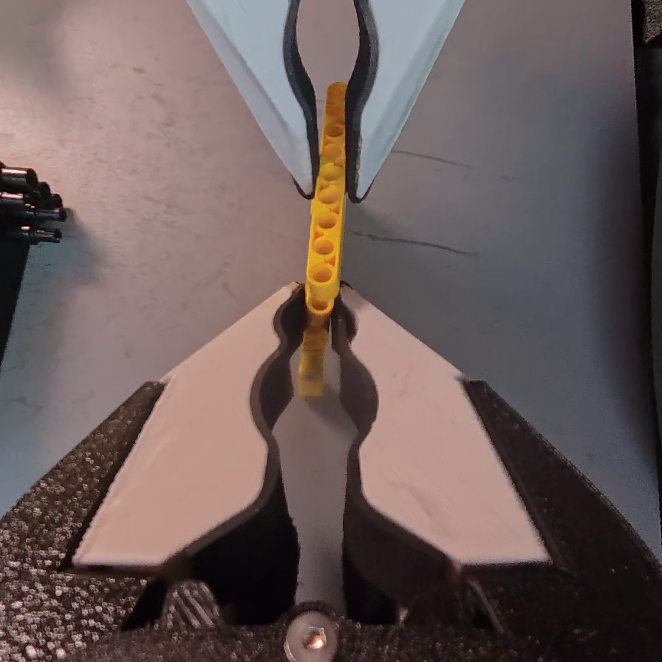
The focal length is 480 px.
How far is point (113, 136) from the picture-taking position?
188 mm

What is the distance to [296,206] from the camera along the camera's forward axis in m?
0.185

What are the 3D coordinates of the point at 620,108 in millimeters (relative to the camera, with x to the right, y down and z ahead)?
(119, -92, 199)

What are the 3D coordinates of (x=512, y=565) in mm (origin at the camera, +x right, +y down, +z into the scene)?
(24, 32, 64)

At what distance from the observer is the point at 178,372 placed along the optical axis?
9.9cm

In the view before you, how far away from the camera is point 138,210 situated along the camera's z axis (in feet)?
0.595

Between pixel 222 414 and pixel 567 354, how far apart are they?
0.449 ft

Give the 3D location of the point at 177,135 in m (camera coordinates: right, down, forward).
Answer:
(-0.061, -0.078, 0.190)

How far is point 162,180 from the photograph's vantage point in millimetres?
185

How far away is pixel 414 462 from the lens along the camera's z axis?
3.09 inches

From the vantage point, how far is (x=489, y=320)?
0.176 meters

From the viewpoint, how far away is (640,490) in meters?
0.163

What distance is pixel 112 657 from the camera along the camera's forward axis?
0.163 feet
